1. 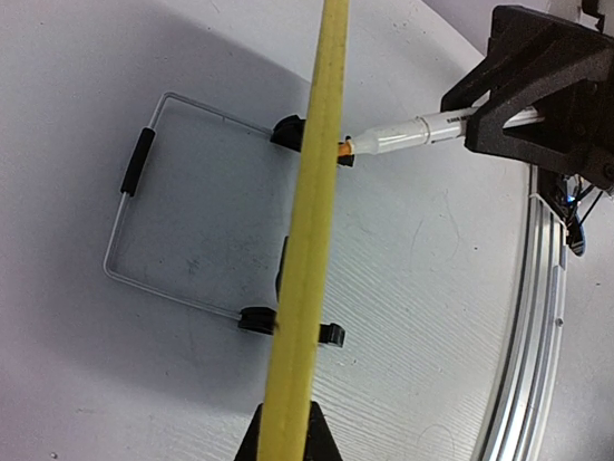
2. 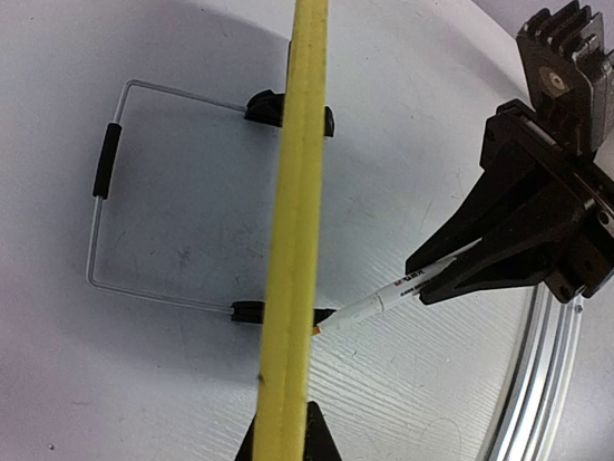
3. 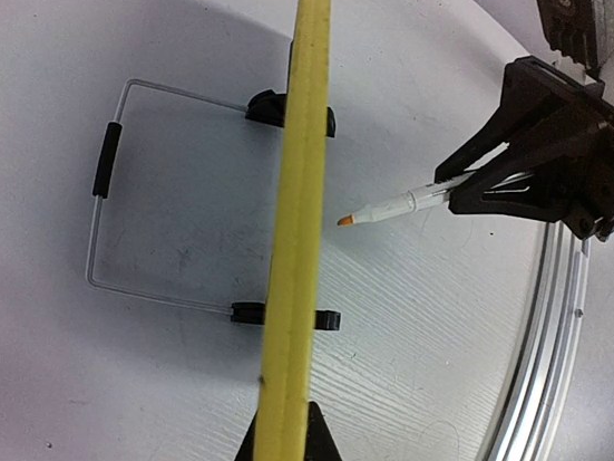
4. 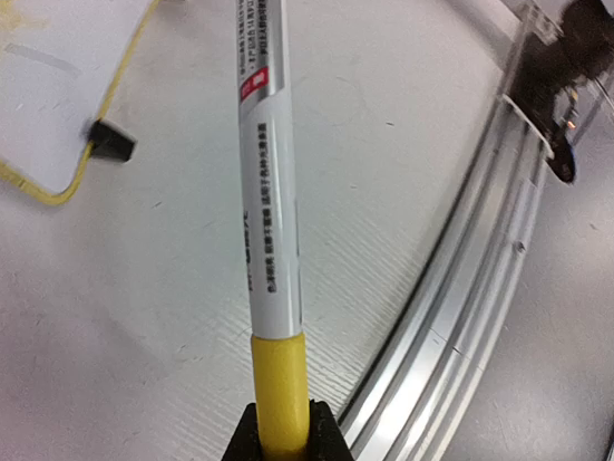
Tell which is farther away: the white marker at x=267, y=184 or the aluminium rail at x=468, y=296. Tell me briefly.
The aluminium rail.

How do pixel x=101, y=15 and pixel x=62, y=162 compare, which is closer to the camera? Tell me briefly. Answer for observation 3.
Should be pixel x=62, y=162.

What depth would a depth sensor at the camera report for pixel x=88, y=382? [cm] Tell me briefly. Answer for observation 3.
19.8 cm or so.

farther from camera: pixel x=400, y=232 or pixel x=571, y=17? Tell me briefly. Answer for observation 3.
Farther: pixel x=400, y=232

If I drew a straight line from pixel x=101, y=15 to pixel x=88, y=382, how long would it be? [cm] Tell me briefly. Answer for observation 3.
That's roughly 29.9 cm.

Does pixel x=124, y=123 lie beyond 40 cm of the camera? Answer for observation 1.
no

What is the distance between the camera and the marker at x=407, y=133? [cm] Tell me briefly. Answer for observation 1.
It's 11.9 cm away.

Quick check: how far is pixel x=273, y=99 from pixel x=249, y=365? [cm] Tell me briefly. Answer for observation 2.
Just about 19.5 cm.

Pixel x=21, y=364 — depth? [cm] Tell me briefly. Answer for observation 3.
Somewhere near 18.3 cm.

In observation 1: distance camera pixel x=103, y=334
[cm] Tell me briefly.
Looks like 21.1 cm.

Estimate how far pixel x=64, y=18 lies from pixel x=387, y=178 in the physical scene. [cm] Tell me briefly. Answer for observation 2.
About 33.0 cm apart.

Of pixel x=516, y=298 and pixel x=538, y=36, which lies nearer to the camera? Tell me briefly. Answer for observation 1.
Pixel x=538, y=36 is closer.

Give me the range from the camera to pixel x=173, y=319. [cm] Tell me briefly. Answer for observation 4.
Approximately 21.5 cm.

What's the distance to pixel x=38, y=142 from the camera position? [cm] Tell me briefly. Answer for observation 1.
Depth: 22.7 cm.

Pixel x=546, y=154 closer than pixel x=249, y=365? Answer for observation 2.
yes

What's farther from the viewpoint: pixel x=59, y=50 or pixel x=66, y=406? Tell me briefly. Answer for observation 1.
It would be pixel x=59, y=50.

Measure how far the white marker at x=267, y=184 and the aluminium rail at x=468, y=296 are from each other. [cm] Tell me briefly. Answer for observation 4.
Estimated: 26.5 cm.

